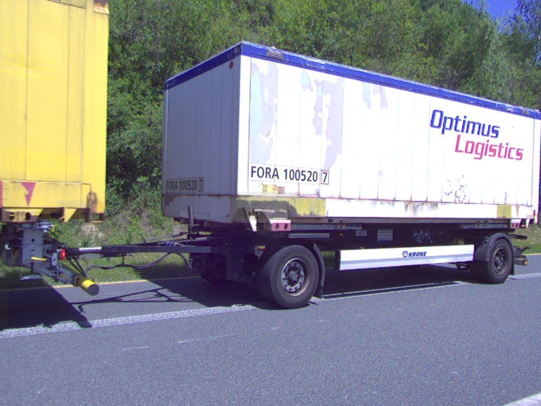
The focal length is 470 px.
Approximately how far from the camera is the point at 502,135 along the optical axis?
9606 mm

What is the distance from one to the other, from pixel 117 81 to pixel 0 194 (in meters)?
1.71

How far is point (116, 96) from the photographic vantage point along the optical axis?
16.8 feet

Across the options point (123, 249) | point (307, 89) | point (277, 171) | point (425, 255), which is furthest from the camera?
point (425, 255)

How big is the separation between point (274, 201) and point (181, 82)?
2322mm

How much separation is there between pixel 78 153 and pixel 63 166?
0.65ft

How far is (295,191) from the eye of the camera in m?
6.72

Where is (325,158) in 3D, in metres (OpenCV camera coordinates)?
(0.78, -0.62, 6.89)

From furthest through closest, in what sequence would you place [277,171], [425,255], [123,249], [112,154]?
1. [425,255]
2. [277,171]
3. [123,249]
4. [112,154]

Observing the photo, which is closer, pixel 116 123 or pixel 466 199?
pixel 116 123

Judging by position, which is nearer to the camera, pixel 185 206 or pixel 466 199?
pixel 185 206

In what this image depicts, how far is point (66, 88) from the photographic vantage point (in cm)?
481

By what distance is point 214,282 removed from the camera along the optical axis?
8243mm

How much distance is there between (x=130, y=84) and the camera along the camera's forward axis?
5.22 meters

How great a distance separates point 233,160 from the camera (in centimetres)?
818

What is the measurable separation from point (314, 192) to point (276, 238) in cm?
129

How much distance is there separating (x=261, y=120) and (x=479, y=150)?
443 cm

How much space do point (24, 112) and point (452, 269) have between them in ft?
30.6

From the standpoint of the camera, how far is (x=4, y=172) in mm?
4487

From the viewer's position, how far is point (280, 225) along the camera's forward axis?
7.65 m

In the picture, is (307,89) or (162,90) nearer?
(162,90)

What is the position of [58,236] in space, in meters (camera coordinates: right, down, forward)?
(-2.58, 0.39, 5.51)

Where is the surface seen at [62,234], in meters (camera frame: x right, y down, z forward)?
(-2.54, 0.37, 5.52)
